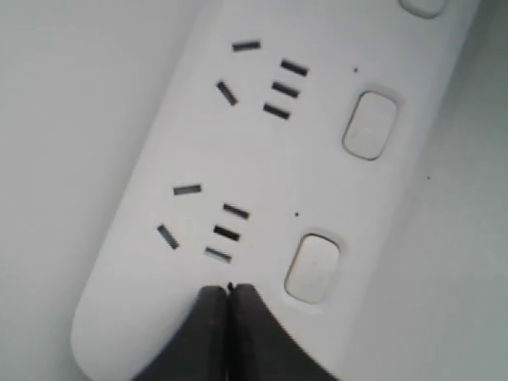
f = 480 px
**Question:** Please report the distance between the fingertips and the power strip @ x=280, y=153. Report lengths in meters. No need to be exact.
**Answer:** 0.05

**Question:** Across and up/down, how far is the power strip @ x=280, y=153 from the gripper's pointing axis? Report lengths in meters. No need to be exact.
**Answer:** 0.01 right, 0.04 up

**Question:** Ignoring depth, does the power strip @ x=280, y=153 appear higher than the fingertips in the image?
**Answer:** yes

